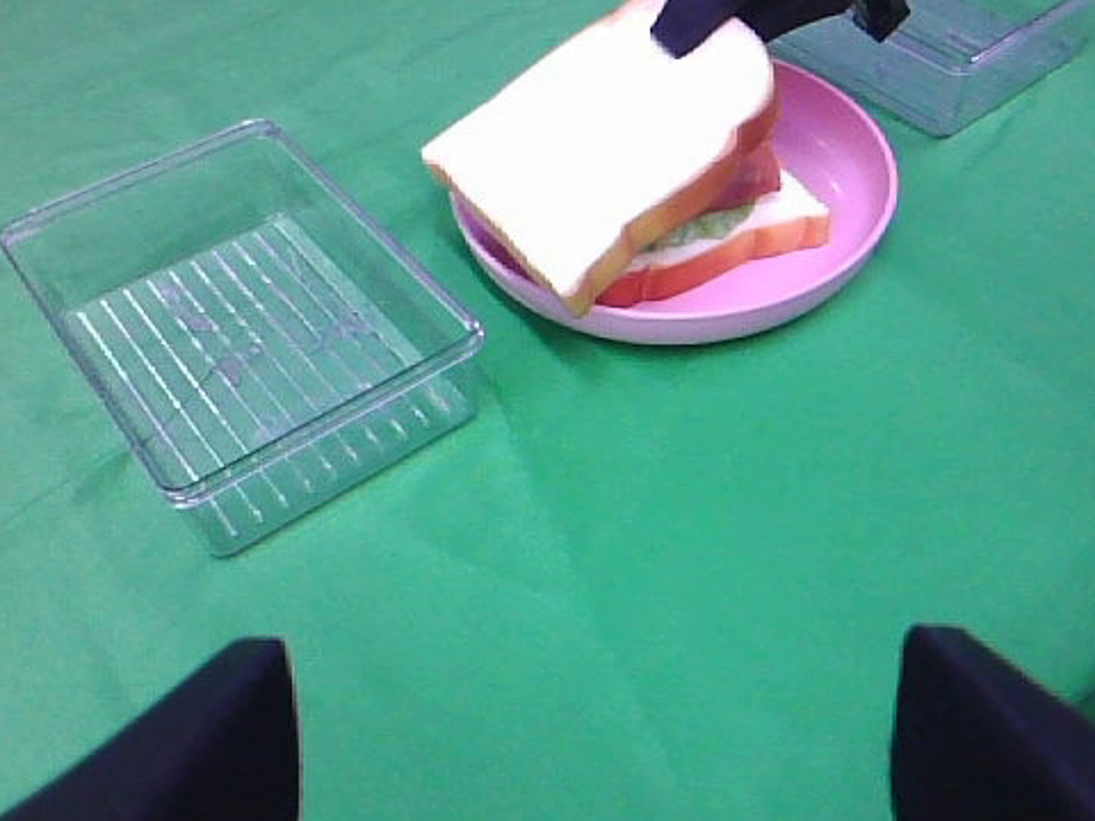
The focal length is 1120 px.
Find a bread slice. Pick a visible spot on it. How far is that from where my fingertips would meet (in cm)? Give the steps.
Where the fingertips would meet: pixel (590, 710), depth: about 12.1 cm
Bread slice: pixel (612, 140), depth: about 47.2 cm
Ahead = object depth - fingertip depth = 47.2 - 12.1 = 35.1 cm
Right of the fingertips: about 0.9 cm
Down from the fingertips: about -14.7 cm
Total distance = sqrt(ahead^2 + right^2 + down^2) = sqrt(35.1^2 + 0.9^2 + (-14.7)^2) = 38.1 cm
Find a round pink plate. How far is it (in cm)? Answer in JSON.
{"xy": [831, 144], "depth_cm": 56.6}
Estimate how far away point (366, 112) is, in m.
0.624
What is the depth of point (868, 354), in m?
0.493
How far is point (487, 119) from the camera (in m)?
0.490
